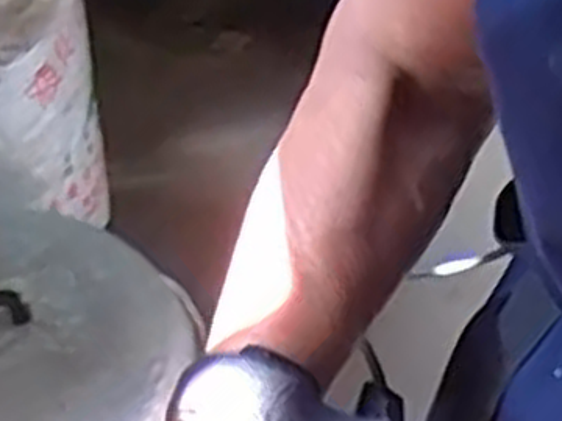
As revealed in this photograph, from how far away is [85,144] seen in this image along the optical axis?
4.308ft

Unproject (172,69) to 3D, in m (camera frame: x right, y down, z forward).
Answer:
(-0.187, -0.242, 1.977)

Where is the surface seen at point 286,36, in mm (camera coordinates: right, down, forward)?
(9, -307, 2045)

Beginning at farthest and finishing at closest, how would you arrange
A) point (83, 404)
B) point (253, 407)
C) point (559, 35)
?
point (83, 404) → point (253, 407) → point (559, 35)

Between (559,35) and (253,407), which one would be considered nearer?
(559,35)

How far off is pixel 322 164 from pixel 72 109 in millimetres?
892

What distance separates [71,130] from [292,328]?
3.021 feet

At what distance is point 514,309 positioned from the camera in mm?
418

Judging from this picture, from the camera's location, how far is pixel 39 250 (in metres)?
1.084

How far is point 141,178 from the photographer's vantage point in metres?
1.703

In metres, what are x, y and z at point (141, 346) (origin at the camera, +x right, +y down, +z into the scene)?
(-0.126, 0.123, 1.020)

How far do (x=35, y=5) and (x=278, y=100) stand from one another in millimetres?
856

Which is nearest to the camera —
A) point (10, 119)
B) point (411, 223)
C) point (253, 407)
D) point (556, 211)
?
point (556, 211)

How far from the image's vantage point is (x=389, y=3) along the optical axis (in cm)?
40.8

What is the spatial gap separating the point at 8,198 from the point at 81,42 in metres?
0.188

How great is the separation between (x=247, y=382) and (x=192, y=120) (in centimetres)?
156.5

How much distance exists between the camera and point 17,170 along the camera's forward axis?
1.229 m

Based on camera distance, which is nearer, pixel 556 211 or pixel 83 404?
pixel 556 211

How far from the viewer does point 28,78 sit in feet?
3.879

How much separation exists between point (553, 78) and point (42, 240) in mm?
883

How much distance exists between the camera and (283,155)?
43.1 centimetres

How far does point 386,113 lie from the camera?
42.0cm

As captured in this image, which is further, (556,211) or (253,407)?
(253,407)
